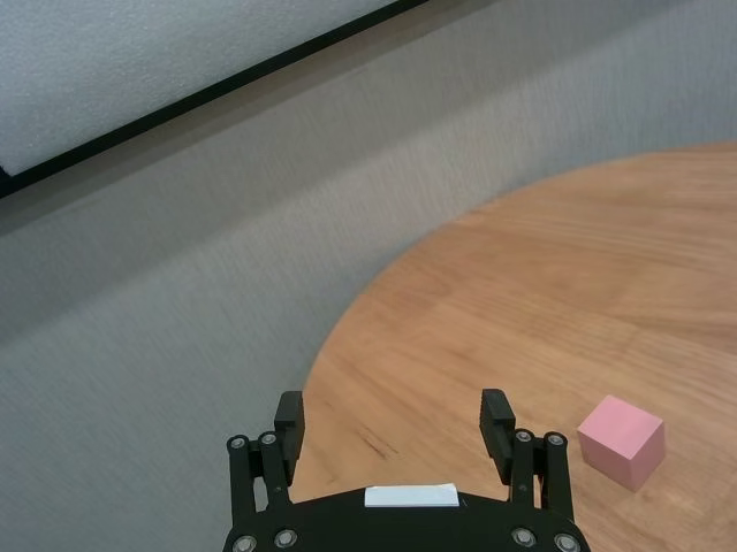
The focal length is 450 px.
Q: Determine whether the spot at (504, 312) or the spot at (402, 29) is closer to the camera.
A: The spot at (504, 312).
Q: Can you tell how far the spot at (450, 446) is from the camera? No need to be exact.
A: 12 inches.
Q: Estimate how far from the lens the spot at (654, 31) is. No need to be exact.
A: 22 inches.
Q: Is the spot at (67, 244) more in the foreground than the spot at (532, 199)?
A: Yes.
Q: Checking: how far is the spot at (430, 329) from my camera right now? No need to be exact.
A: 16 inches.
Q: How far would I have to move to get from the spot at (450, 446) to the spot at (504, 312) in a straight line? No need to be exact.
A: 5 inches.
